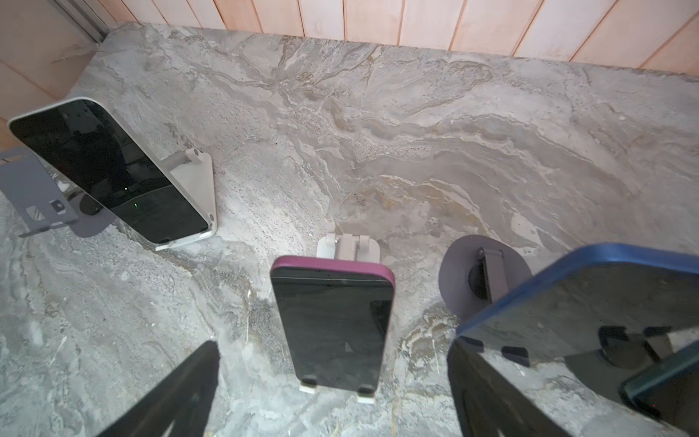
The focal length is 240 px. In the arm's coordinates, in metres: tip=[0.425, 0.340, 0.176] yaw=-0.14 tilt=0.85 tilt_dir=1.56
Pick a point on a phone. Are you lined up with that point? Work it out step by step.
Phone: pixel (333, 296)
Going straight down, the gripper lands at: (345, 338)
Gap right in the picture ≈ -0.003 m
Gap up in the picture ≈ 0.023 m
Picture right, in the arm's axes = (cos(yaw), sin(yaw)) = (cos(-0.14), sin(-0.14)) = (0.990, -0.140)
Picture up, in the arm's axes = (-sin(yaw), cos(yaw)) = (0.140, 0.990)
Move = gap right * picture right + gap up * picture up = -0.003 * (0.990, -0.140) + 0.023 * (0.140, 0.990) = (0.000, 0.023) m
Target = tip + move = (0.425, 0.340) + (0.000, 0.023) = (0.425, 0.363) m
Length of the move = sqrt(0.000^2 + 0.023^2) = 0.023 m
Lined up (within 0.02 m)? 0.023 >= 0.02, so no
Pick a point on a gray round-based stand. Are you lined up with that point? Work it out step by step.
Gray round-based stand: pixel (464, 257)
Going straight down, the gripper lands at: (345, 338)
Gap right in the picture ≈ 0.115 m
Gap up in the picture ≈ 0.065 m
Picture right, in the arm's axes = (cos(yaw), sin(yaw)) = (cos(-0.14), sin(-0.14)) = (0.990, -0.140)
Picture up, in the arm's axes = (-sin(yaw), cos(yaw)) = (0.140, 0.990)
Move = gap right * picture right + gap up * picture up = 0.115 * (0.990, -0.140) + 0.065 * (0.140, 0.990) = (0.123, 0.048) m
Target = tip + move = (0.425, 0.340) + (0.123, 0.048) = (0.548, 0.388) m
Length of the move = sqrt(0.123^2 + 0.048^2) = 0.132 m
Lined up (within 0.02 m)? 0.132 >= 0.02, so no
